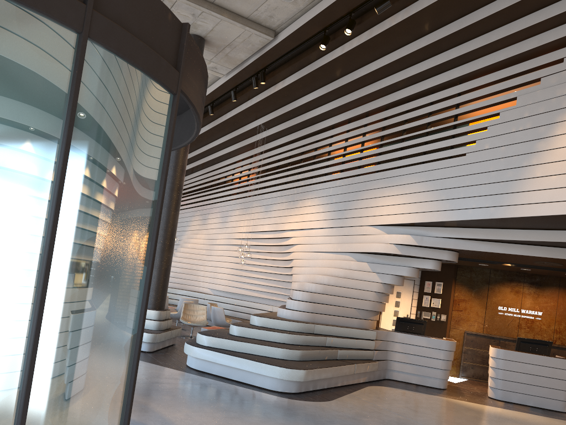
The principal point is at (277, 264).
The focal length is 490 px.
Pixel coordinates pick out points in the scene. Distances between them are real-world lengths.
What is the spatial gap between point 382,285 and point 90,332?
7.51 meters

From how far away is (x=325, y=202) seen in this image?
35.6ft

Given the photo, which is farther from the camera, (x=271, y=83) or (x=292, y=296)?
(x=271, y=83)

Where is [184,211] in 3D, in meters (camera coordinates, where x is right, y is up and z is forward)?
(-3.64, 2.09, 19.06)

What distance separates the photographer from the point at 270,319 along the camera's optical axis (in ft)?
27.3

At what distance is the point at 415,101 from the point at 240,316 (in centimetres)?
792

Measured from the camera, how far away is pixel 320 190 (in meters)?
11.1

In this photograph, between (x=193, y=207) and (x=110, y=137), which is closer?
(x=110, y=137)

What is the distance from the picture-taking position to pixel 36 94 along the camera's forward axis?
1.92 m

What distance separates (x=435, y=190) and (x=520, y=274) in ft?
13.5

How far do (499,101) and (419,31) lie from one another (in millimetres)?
1694

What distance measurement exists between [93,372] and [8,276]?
0.61 m

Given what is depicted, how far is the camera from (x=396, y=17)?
760 cm

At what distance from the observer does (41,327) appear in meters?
1.98

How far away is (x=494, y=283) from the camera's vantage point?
10.9 m

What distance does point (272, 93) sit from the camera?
36.3 ft

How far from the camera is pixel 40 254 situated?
77.8 inches

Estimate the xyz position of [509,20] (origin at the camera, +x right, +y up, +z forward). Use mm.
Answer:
(3243, 3414, 6812)

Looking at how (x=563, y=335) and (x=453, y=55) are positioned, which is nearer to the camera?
(x=453, y=55)

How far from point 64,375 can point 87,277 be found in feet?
1.42

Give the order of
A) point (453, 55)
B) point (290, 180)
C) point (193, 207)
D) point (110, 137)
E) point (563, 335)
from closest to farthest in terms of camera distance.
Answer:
1. point (110, 137)
2. point (453, 55)
3. point (563, 335)
4. point (290, 180)
5. point (193, 207)

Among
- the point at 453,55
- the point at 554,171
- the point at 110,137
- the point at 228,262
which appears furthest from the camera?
the point at 228,262

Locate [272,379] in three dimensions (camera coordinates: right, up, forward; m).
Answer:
(-0.06, -1.61, 6.84)
